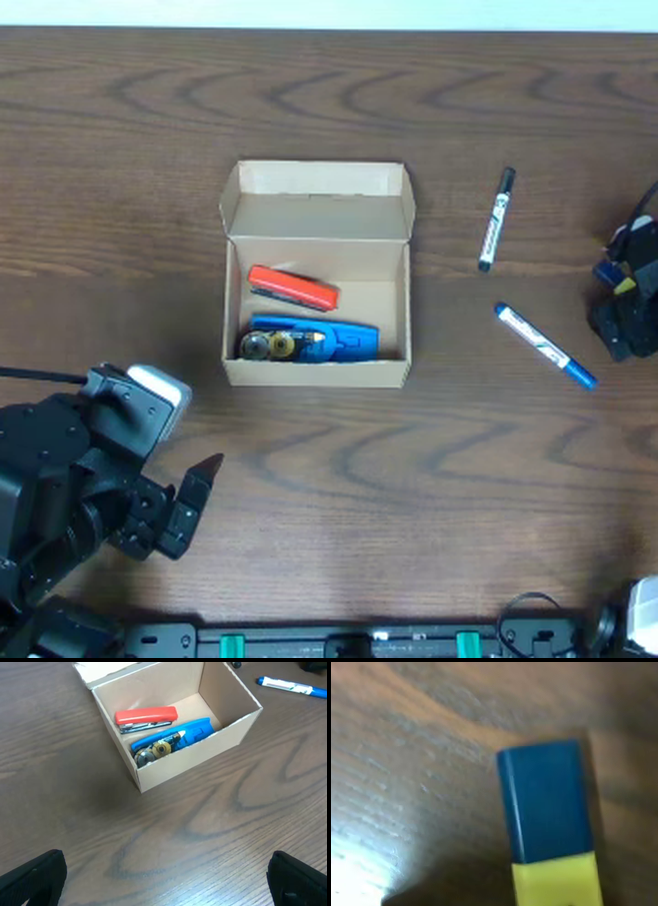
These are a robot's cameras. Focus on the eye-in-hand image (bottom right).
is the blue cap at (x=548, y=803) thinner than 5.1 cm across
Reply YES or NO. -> YES.
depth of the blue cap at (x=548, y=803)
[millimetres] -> 86 mm.
